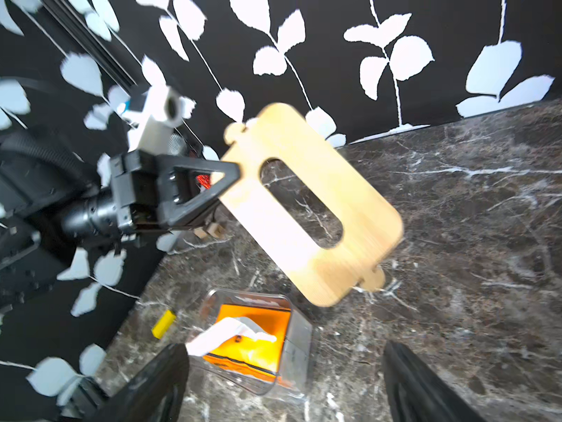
claw tip to the tissue box near (298,346) distance = 29.1 cm
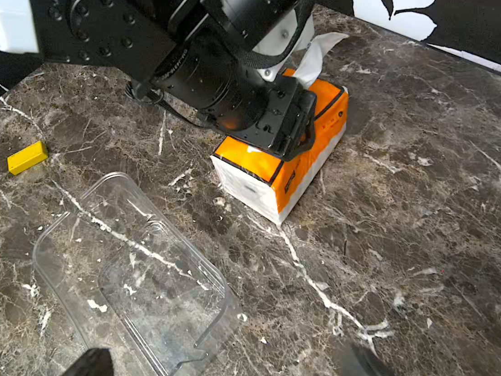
claw tip to the tissue box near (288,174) distance = 25.6 cm
